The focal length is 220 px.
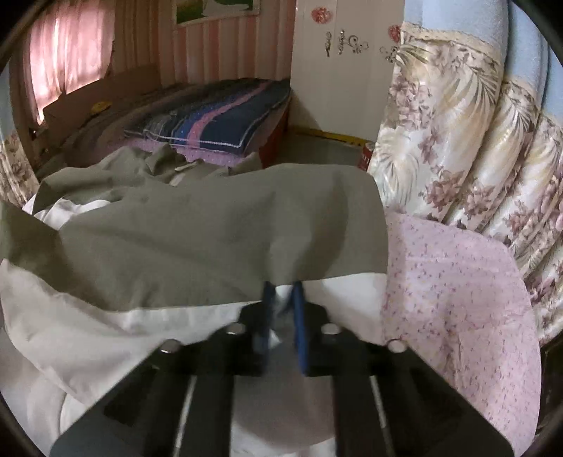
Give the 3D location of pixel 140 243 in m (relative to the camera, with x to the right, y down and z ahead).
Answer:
(-0.099, 0.009, 0.128)

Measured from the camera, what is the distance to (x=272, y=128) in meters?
1.404

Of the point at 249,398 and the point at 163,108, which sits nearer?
the point at 249,398

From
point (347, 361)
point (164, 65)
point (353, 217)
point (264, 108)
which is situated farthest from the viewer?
point (164, 65)

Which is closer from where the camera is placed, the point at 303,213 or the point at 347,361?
the point at 347,361

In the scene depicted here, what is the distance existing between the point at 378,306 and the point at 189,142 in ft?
3.862

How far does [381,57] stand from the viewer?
57.11 inches

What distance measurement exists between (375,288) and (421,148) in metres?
0.212

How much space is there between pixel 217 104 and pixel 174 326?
1541mm

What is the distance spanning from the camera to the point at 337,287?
0.426ft

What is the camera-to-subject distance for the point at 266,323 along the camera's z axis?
0.289 ft

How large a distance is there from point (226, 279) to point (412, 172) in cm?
27.0

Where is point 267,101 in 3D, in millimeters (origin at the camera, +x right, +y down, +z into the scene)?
(-105, -926, 1352)

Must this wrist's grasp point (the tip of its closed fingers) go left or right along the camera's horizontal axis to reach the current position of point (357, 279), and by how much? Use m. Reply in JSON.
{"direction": "right", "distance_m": 0.048}

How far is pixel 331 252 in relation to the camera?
5.55 inches

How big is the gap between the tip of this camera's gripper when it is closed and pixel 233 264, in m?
0.035

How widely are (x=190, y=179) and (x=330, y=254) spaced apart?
0.628 ft

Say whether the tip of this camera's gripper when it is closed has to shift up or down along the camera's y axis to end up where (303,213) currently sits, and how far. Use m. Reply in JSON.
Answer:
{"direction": "up", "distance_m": 0.049}

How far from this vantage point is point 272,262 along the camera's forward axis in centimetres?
13.4

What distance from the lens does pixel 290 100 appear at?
203.2 centimetres

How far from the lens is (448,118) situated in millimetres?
164

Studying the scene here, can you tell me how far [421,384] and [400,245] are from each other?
185 mm

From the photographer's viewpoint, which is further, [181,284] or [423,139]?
[423,139]

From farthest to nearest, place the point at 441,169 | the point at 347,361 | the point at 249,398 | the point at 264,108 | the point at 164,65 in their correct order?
1. the point at 164,65
2. the point at 264,108
3. the point at 441,169
4. the point at 249,398
5. the point at 347,361

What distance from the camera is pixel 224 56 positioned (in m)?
2.173

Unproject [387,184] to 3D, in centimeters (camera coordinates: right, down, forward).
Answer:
(16.9, -7.4, 31.0)

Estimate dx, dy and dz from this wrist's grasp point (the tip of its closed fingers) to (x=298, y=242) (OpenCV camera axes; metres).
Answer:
(0.009, -0.029, 0.008)
